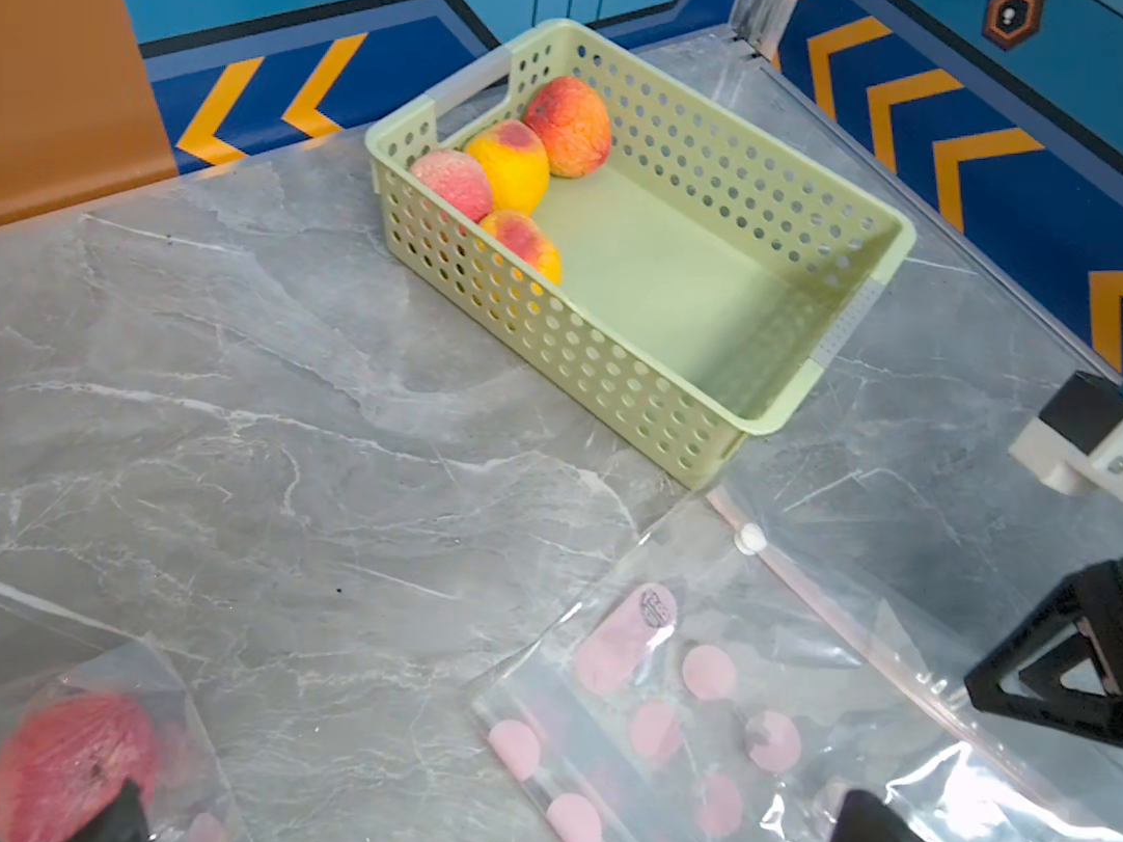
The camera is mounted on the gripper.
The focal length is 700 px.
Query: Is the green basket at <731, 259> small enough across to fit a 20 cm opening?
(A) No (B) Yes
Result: A
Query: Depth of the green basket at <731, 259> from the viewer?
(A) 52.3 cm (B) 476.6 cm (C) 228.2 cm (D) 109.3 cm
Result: A
